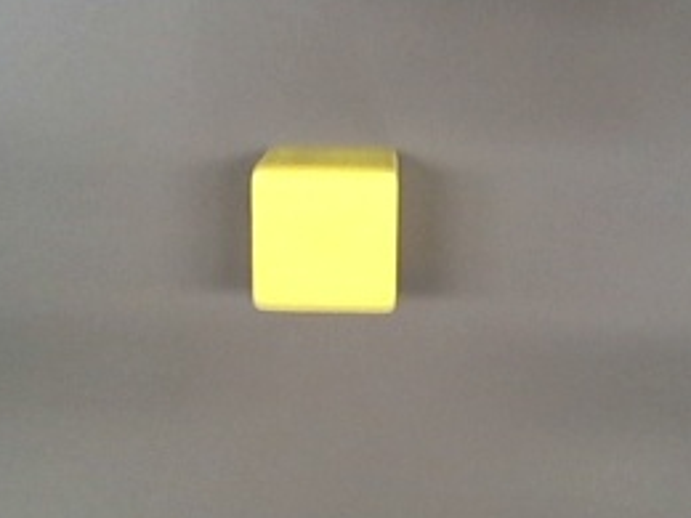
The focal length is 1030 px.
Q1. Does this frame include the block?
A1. Yes

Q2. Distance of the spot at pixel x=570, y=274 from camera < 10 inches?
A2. No

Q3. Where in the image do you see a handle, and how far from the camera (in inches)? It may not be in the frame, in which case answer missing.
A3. missing

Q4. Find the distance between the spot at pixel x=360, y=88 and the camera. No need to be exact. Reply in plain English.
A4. Approximately 15 inches.

